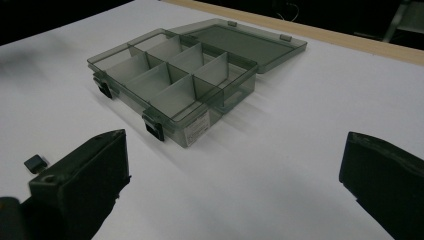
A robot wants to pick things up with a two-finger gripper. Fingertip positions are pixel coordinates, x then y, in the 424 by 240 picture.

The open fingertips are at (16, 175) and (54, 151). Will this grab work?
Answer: Yes

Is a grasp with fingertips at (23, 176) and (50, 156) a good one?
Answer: Yes

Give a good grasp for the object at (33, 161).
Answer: [[19, 178], [55, 153]]

